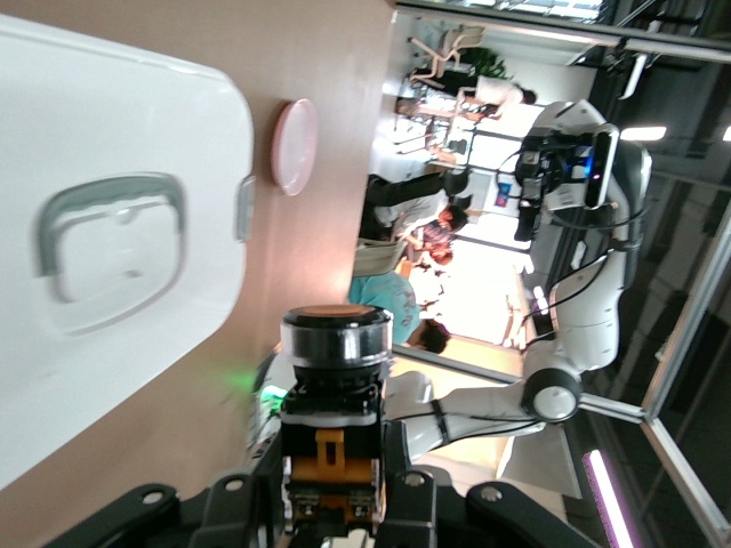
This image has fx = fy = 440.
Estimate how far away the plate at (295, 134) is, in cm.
81.1
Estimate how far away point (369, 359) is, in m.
0.131
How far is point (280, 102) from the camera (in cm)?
76.6
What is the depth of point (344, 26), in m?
0.971
